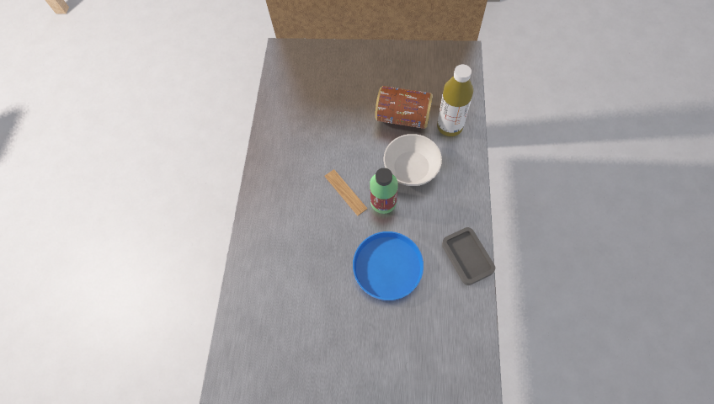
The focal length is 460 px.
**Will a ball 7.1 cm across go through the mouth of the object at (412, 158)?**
Yes.

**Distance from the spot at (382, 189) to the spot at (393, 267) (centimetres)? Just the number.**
14.8

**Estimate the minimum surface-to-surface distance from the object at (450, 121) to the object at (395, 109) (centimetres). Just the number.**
1.9

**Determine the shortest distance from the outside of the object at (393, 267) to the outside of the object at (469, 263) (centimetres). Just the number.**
4.7

